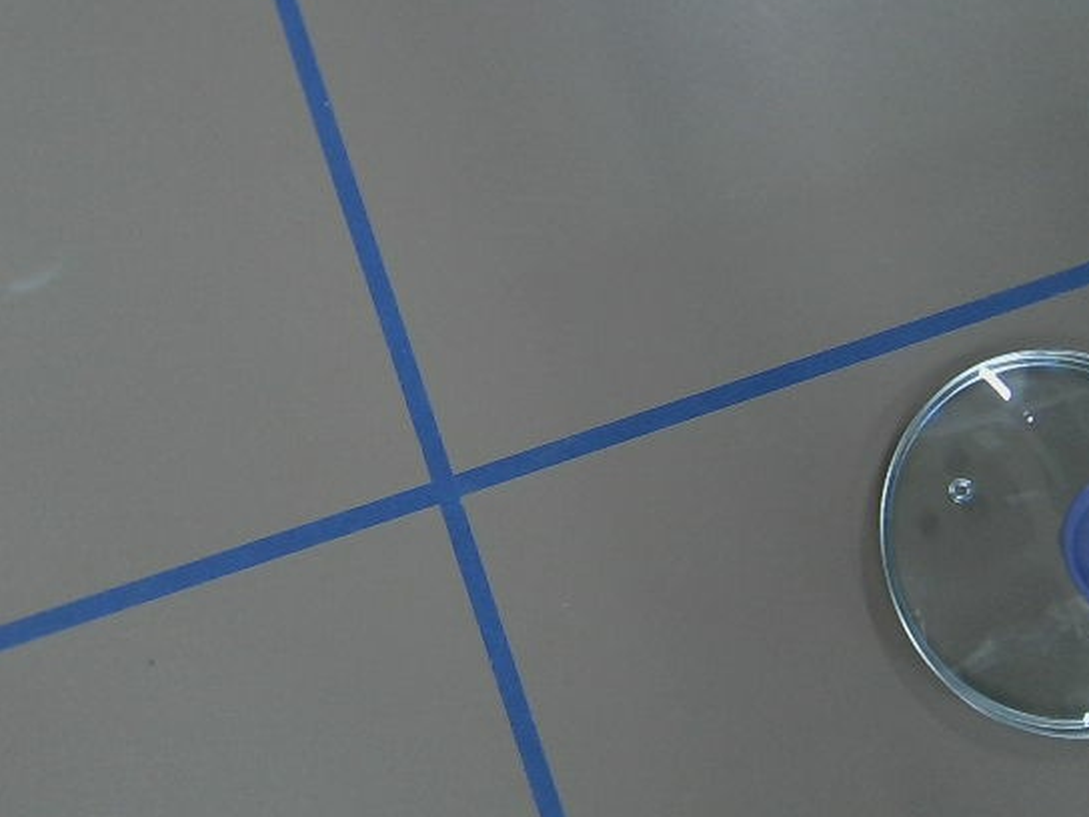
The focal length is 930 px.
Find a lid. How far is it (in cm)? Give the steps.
Position in the image: (1015, 507)
Opposite edges: (1015, 353), (1015, 725)
Apparent size = 725 - 353 = 372 px
True size: about 16.8 cm
Depth = focal length * true size / apparent size = 930 * 16.8 / 372 = 42.0 cm
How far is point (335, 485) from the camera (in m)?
0.403
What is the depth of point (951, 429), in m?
0.431
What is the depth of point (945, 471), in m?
0.428
